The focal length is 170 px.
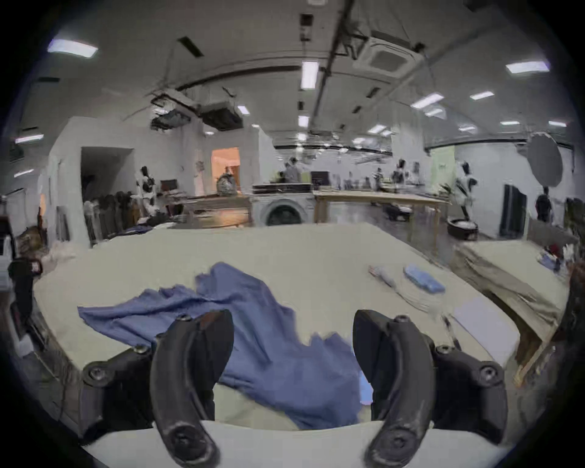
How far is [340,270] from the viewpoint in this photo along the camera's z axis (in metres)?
0.571

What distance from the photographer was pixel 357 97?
6227 millimetres

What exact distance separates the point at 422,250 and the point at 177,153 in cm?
767.9

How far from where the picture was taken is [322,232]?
1009 mm

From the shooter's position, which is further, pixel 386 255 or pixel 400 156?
pixel 400 156

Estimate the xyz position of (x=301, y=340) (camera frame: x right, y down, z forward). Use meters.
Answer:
(0.019, 0.215, 0.308)

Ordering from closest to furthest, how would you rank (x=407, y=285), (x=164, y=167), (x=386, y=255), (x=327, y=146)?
(x=407, y=285), (x=386, y=255), (x=164, y=167), (x=327, y=146)

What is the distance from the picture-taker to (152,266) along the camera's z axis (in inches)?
22.63

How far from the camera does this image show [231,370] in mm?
220

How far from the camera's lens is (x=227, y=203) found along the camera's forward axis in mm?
1742

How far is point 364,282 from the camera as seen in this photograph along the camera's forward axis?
1.608 feet

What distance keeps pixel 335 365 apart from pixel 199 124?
25.019 ft

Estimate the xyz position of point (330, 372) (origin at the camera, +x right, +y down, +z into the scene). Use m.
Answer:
(0.062, 0.227, 0.222)

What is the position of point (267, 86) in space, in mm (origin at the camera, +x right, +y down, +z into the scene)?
(-1035, -6180, 5478)

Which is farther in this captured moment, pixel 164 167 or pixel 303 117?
pixel 303 117

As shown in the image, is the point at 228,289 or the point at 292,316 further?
the point at 228,289

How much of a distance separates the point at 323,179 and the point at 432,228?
566.8 cm

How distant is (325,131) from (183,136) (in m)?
6.468

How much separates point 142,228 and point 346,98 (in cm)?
919.0

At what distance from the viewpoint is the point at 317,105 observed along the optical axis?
4948 mm

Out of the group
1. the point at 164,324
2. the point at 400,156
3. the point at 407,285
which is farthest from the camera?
the point at 400,156

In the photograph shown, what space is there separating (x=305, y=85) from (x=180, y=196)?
17.027 feet

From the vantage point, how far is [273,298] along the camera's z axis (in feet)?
1.422
